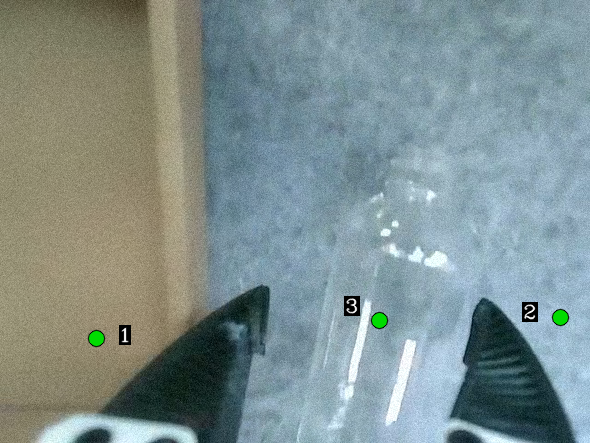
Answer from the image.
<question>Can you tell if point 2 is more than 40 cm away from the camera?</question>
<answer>Nope.</answer>
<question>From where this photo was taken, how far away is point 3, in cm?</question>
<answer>15.4</answer>
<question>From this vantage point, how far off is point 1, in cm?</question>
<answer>15.1</answer>
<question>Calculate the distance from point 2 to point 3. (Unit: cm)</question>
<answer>6.8</answer>
